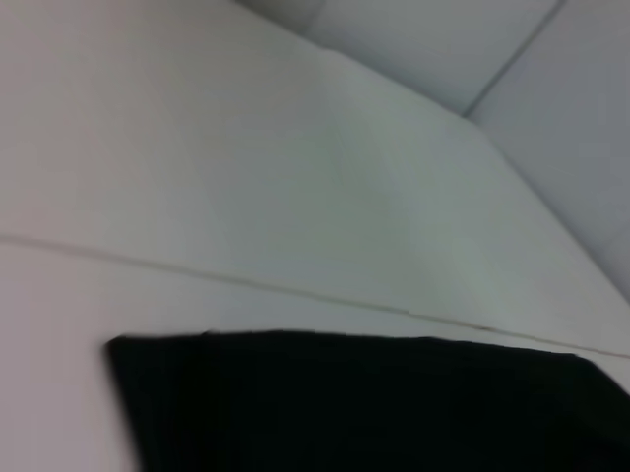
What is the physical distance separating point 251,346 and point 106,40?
334mm

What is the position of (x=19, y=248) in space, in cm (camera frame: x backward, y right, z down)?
(-31.8, -15.2, 0.5)

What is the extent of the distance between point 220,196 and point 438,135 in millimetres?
604

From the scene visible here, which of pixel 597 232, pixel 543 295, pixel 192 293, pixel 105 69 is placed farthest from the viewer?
pixel 597 232

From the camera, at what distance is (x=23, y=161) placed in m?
0.366

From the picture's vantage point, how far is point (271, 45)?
802 mm

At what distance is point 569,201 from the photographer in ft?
3.393

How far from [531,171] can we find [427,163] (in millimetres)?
350

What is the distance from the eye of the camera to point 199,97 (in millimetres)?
566

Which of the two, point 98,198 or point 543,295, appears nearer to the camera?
point 98,198

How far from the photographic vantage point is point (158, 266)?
14.53 inches

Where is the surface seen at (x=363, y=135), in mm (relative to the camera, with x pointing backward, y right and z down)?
(-764, 71, -133)

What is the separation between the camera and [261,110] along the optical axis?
2.063 feet

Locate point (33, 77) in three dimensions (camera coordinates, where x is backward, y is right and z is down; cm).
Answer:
(-43.6, -19.7, -11.7)

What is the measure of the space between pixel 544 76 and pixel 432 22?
243 millimetres

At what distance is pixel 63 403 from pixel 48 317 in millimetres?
49

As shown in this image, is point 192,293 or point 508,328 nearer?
point 192,293

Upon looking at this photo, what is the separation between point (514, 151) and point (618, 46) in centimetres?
23.8

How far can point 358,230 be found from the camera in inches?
22.21

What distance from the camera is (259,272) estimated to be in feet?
1.391

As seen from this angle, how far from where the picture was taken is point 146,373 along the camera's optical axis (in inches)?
11.99

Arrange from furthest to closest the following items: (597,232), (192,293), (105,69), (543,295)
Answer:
(597,232)
(543,295)
(105,69)
(192,293)

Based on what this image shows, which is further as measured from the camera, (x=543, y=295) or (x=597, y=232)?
(x=597, y=232)
